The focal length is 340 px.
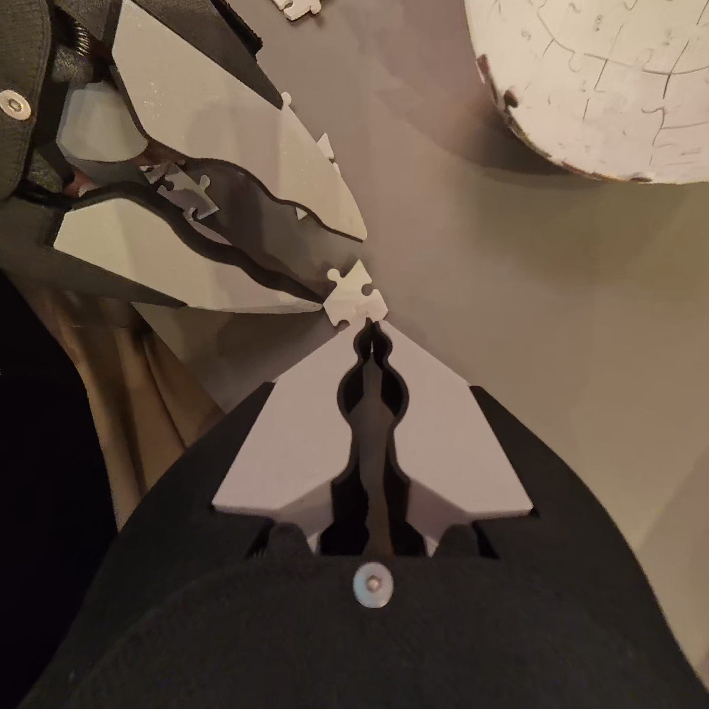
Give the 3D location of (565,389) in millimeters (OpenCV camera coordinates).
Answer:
(87, 15, 133)

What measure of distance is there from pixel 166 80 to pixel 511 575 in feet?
0.452

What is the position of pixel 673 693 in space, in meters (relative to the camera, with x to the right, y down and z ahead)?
(0.041, 0.044, 0.041)

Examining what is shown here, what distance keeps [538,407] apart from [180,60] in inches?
6.47

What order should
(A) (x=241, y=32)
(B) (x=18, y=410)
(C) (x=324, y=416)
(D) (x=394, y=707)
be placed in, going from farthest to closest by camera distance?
1. (B) (x=18, y=410)
2. (A) (x=241, y=32)
3. (C) (x=324, y=416)
4. (D) (x=394, y=707)

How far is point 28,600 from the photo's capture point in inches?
5.76

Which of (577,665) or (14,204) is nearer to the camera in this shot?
(577,665)

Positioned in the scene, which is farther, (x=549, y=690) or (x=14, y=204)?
(x=14, y=204)

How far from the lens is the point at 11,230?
0.105 metres

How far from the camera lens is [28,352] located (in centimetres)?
18.6

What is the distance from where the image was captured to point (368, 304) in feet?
0.513

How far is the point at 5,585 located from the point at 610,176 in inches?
10.42

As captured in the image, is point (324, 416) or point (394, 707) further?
point (324, 416)

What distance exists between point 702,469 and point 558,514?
109 mm

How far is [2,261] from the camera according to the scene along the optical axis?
109 millimetres

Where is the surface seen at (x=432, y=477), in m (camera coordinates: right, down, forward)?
(0.017, 0.026, 0.069)

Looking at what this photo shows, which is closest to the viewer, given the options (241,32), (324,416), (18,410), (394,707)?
(394,707)

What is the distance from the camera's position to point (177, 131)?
0.100 metres

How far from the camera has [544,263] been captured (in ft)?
0.454

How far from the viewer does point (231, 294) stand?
0.441 feet

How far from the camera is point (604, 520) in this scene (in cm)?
6.0

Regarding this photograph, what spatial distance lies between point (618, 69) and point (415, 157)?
8.4 cm

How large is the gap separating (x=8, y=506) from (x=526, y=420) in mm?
219
